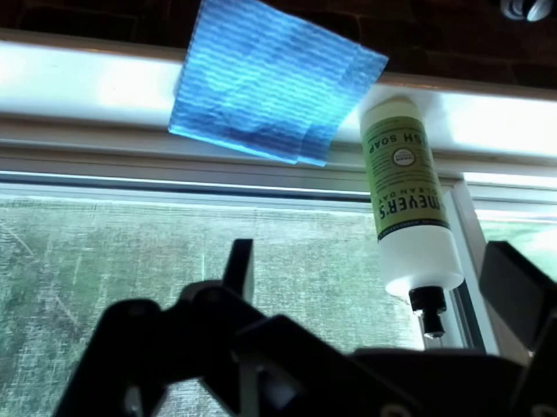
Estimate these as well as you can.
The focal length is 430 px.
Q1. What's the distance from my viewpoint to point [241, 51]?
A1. 34.7 cm

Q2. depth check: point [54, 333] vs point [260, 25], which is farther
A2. Point [54, 333]

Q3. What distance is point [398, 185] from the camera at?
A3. 35.9 cm

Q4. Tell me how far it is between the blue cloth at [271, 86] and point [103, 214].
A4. 22.2 cm

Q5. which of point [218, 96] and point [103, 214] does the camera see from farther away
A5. Point [103, 214]

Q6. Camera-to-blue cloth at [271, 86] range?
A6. 37.6 cm

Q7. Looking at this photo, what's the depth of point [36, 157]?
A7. 41.3 cm

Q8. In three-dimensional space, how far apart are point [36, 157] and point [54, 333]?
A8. 16.7 cm

